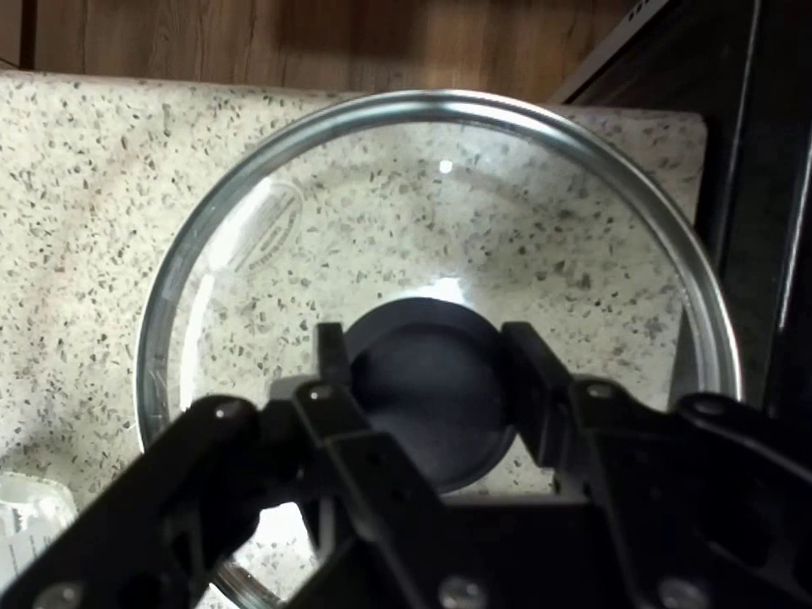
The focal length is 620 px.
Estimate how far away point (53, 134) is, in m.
0.28
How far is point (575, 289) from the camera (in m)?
0.25
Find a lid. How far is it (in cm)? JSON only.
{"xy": [432, 210], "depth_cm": 25.5}
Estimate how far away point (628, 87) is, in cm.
35.1
